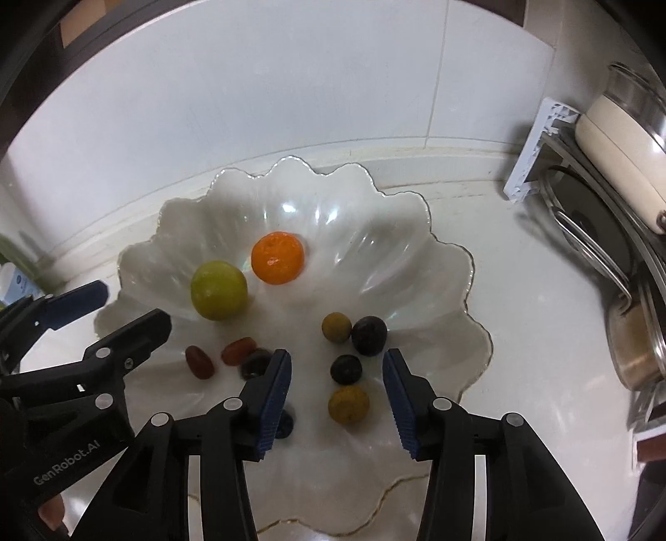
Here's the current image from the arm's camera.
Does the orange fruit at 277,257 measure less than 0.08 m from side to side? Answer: Yes.
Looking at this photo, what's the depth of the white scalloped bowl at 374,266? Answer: 21.3 cm.
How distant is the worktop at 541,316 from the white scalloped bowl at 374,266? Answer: About 19.1 cm apart.
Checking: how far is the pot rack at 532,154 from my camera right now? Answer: Roughly 20.6 cm from the viewpoint.
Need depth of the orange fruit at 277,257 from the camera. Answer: Roughly 19.9 cm from the viewpoint.
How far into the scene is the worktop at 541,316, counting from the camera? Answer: Roughly 20.7 cm from the viewpoint.
